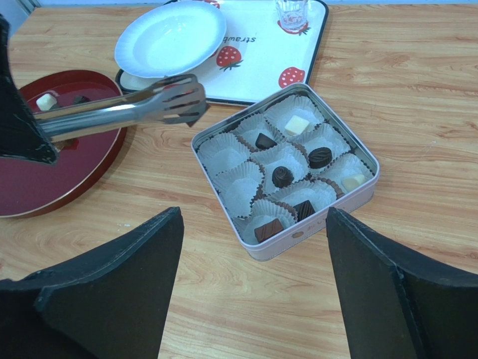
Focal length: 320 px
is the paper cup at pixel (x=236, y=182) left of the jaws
yep

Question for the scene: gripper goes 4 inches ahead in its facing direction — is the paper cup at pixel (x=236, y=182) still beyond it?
yep

